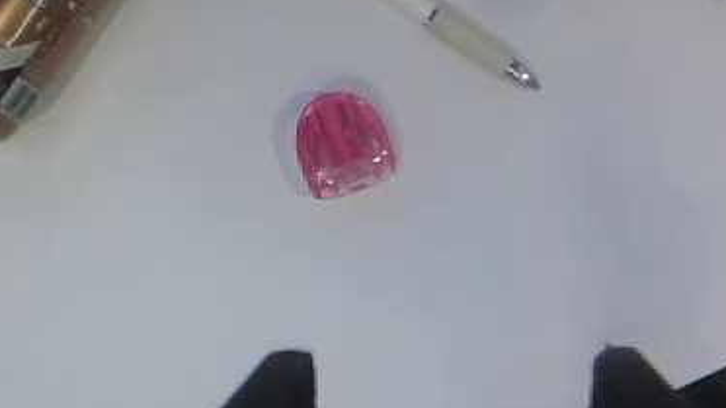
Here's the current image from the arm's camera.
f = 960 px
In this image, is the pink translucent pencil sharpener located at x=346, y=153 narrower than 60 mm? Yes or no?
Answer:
Yes.
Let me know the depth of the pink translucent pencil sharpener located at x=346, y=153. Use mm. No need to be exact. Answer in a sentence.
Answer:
The pink translucent pencil sharpener located at x=346, y=153 sits about 384 mm away.
